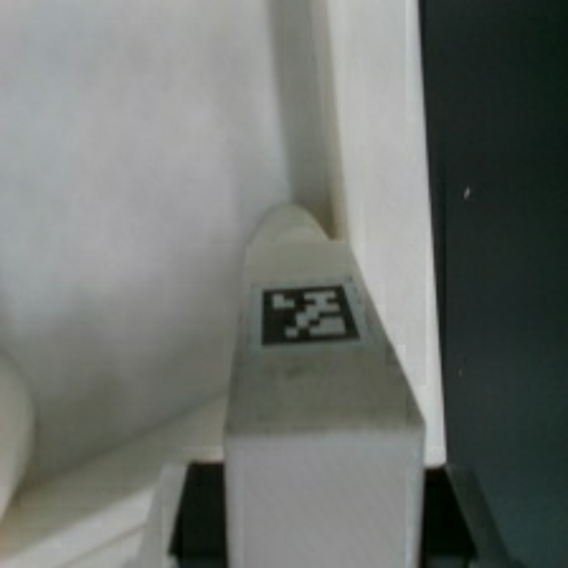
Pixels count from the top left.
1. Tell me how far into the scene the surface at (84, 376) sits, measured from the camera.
15.2 cm.
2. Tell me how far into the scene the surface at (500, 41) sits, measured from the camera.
15.3 cm.
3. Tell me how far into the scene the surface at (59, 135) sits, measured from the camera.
13.9 cm.
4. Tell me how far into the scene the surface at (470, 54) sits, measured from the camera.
15.3 cm.
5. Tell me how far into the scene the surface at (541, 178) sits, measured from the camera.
16.4 cm.
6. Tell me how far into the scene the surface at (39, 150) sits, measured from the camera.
13.9 cm.
